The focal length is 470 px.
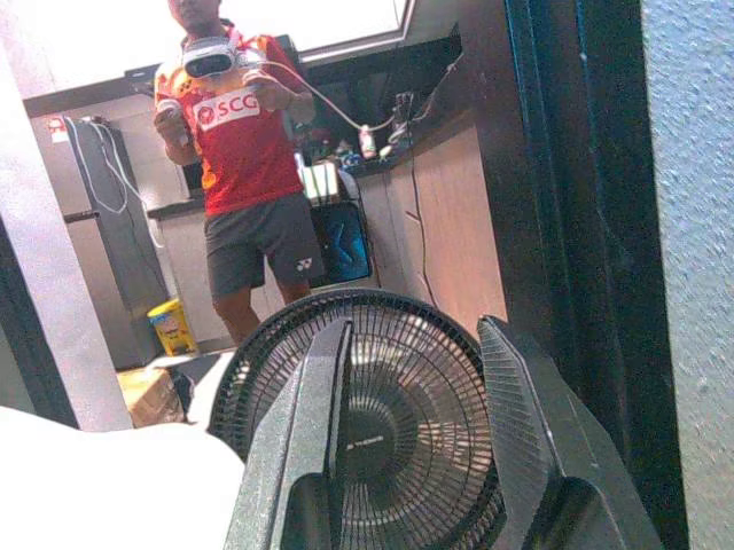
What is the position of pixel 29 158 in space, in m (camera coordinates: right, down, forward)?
(-0.786, -0.253, 1.098)

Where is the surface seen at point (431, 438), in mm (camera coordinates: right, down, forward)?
(72, 185, 500)

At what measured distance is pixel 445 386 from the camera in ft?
1.647

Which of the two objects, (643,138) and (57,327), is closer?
(643,138)

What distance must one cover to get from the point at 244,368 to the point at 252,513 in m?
0.483

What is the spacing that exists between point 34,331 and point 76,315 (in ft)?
0.439

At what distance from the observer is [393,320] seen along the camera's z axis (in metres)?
0.519

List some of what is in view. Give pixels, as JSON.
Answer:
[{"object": "person", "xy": [248, 148]}]

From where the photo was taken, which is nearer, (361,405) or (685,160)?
(685,160)

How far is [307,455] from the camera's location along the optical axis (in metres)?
0.069

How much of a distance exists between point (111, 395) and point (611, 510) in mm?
1383

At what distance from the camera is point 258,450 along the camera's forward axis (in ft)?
0.241

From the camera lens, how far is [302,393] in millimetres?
81

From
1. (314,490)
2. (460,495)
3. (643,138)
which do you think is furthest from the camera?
(460,495)

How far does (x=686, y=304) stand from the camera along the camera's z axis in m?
0.213

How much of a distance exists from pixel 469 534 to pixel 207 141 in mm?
1235

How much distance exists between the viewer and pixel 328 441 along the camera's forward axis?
0.235ft

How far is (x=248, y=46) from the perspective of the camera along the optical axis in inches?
52.95
